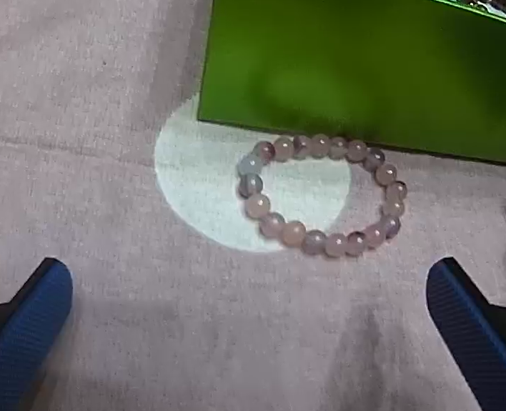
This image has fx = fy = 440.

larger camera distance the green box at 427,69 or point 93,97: point 93,97
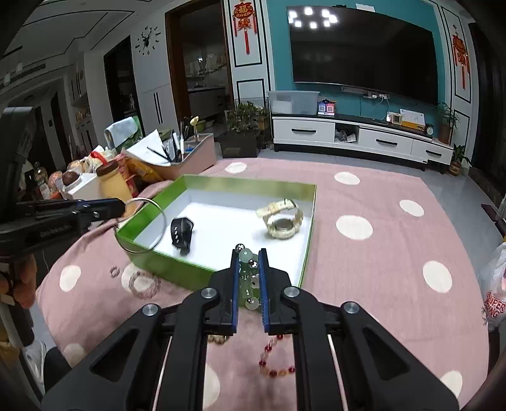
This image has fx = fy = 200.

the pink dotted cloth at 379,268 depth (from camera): 9in
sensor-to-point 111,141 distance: 20in
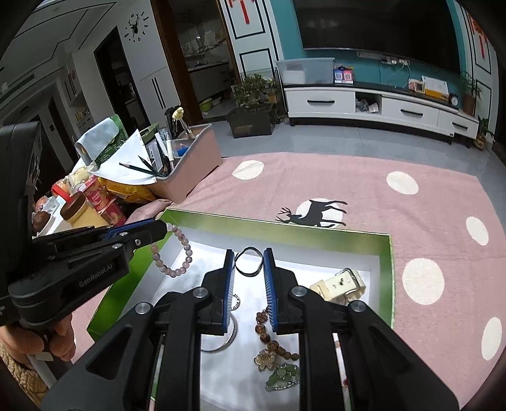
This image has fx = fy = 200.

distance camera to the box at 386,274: 5in
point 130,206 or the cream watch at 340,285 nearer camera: the cream watch at 340,285
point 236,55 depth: 61in
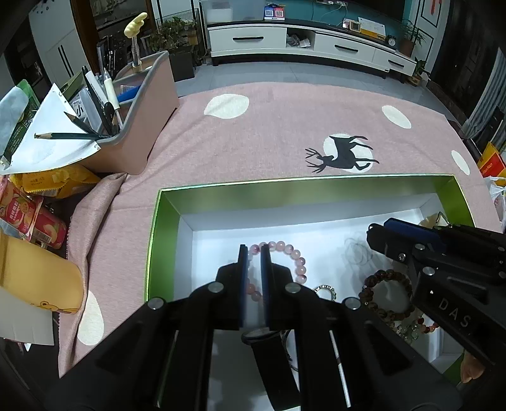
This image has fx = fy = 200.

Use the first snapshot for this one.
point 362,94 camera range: 6in
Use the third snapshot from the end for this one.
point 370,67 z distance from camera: 50in
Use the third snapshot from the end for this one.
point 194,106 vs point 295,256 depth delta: 101in
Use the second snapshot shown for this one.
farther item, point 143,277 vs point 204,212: point 204,212
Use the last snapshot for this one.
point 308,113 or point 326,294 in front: point 326,294
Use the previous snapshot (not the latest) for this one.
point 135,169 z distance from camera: 13in
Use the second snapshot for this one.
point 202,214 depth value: 16in
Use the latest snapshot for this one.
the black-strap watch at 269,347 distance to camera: 4in
